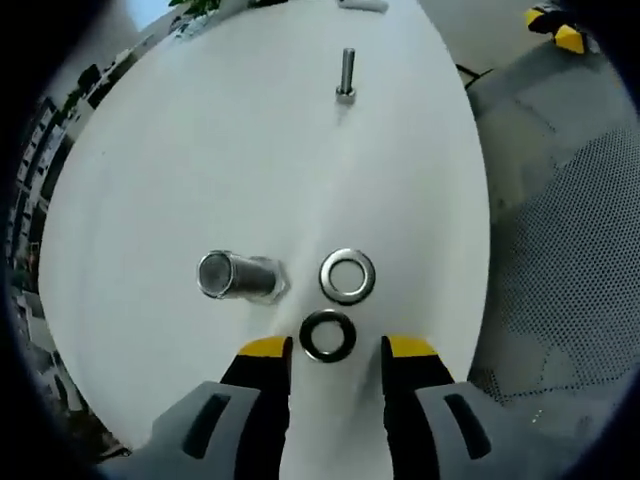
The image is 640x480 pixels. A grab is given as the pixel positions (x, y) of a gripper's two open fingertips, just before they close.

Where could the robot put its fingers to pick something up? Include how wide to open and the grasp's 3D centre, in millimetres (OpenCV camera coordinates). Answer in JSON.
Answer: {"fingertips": [[218, 234], [285, 320]], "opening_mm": 60, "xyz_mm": [-43, 16, 102]}

